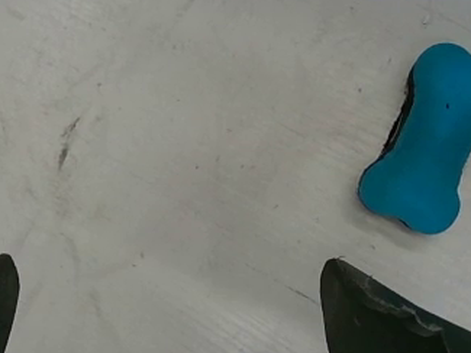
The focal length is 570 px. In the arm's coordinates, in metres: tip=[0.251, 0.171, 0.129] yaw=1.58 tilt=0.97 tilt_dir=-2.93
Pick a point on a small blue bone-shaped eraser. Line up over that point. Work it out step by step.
Small blue bone-shaped eraser: pixel (460, 90)
Spot straight below the gripper: (247, 256)
Offset right in the picture ≈ 0.088 m
Offset up in the picture ≈ 0.066 m
Picture right, in the arm's axes = (cos(yaw), sin(yaw)) = (cos(1.58), sin(1.58)) = (-0.009, 1.000)
Picture up, in the arm's axes = (-sin(yaw), cos(yaw)) = (-1.000, -0.009)
Move = offset right * picture right + offset up * picture up = 0.088 * (-0.009, 1.000) + 0.066 * (-1.000, -0.009) = (-0.067, 0.087) m
Goal = tip + move = (0.251, 0.171) + (-0.067, 0.087) = (0.184, 0.258) m
Distance to move = sqrt((-0.067)^2 + 0.087^2) = 0.110 m
Lined up before moving (within 0.02 m)? 0.110 >= 0.02, so no
